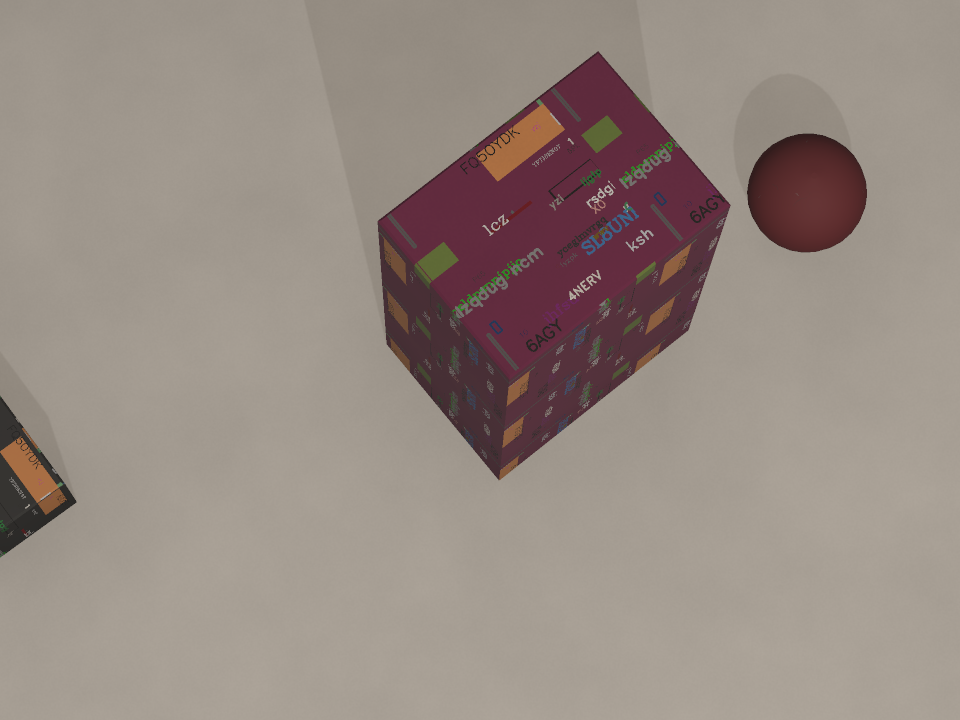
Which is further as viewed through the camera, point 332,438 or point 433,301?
point 332,438

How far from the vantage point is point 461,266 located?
2.979 feet

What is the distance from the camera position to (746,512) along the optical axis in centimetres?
105.6

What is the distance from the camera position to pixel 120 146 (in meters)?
1.085

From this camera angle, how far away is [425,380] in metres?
1.046

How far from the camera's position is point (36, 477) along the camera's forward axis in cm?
101.9

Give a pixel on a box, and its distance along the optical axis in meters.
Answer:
(548, 264), 0.908 meters

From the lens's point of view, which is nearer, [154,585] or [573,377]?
[573,377]

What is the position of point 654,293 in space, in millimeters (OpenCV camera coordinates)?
(56, -21, 953)

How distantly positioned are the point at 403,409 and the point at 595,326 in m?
0.152

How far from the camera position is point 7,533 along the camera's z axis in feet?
3.364

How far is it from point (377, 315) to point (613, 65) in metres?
0.129

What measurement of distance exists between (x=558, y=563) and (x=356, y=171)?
0.534 ft

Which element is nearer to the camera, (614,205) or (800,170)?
(614,205)

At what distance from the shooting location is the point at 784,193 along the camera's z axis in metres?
1.043

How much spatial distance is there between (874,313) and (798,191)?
6.2cm

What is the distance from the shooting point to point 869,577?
105.1 centimetres

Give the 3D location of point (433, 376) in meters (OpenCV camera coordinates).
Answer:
(-0.016, 0.006, 1.024)
